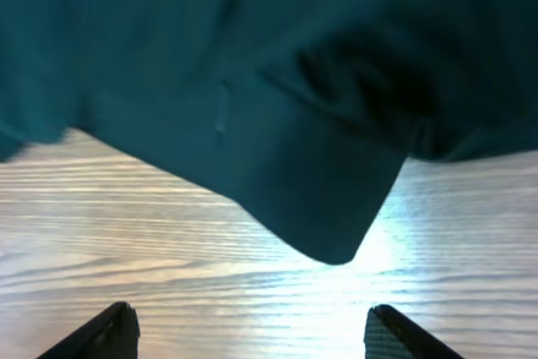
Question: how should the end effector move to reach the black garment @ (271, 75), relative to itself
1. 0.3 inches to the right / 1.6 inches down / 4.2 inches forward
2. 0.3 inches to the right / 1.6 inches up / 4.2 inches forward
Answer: 2

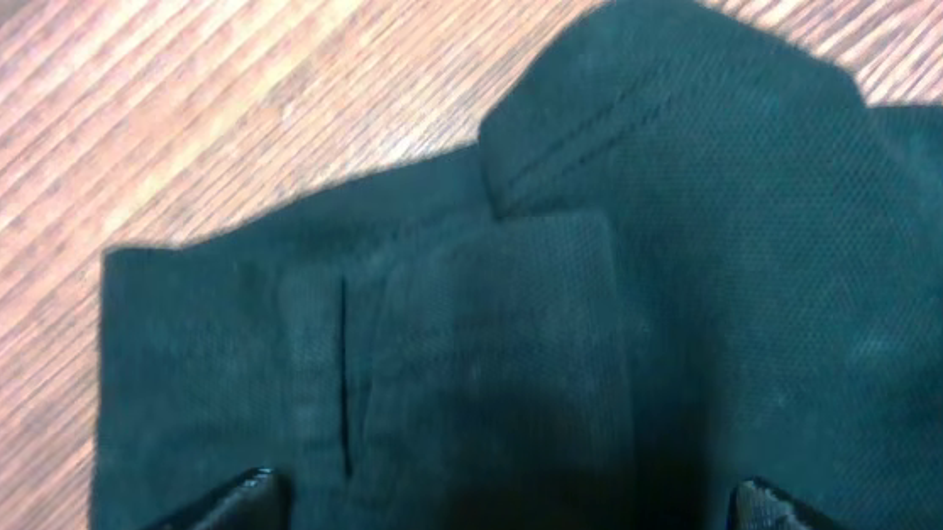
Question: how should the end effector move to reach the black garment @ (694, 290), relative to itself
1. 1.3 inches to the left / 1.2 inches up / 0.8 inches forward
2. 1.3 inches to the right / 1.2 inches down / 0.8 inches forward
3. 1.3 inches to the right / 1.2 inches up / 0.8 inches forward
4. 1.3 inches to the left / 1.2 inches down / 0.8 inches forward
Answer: 3

